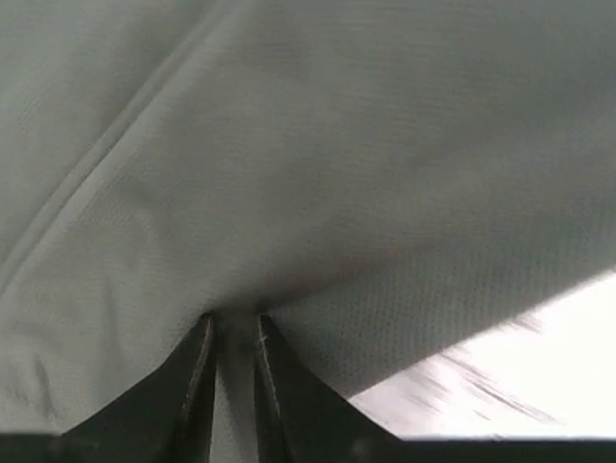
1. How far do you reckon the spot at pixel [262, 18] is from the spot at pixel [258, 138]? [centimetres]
Looks like 2.5 centimetres.
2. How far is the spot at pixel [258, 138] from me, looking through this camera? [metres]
About 0.139 metres.
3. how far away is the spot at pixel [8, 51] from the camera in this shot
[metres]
Looks like 0.145 metres.
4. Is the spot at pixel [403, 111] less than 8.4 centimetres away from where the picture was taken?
nope
